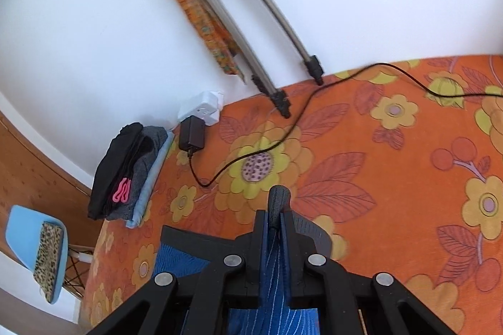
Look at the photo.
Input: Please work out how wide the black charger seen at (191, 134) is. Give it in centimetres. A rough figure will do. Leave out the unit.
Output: 5
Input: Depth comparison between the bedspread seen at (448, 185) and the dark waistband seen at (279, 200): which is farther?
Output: bedspread
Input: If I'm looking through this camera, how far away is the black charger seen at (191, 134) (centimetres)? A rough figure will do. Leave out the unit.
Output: 41
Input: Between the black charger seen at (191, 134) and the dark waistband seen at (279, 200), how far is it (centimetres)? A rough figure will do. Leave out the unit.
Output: 33
